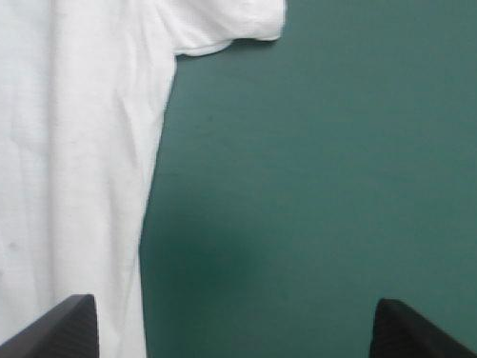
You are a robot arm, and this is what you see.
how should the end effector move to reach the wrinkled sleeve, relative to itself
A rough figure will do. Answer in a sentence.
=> I'd say 16 mm left, 73 mm up and 167 mm forward.
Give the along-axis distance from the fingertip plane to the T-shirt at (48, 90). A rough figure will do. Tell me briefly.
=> Approx. 150 mm.
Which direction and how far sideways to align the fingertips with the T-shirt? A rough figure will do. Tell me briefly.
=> 97 mm left, more or less.
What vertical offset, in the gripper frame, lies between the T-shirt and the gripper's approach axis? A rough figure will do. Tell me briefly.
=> Just 42 mm up.
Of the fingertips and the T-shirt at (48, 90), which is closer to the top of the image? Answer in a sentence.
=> The T-shirt at (48, 90) is nearer the top of the image than the fingertips.
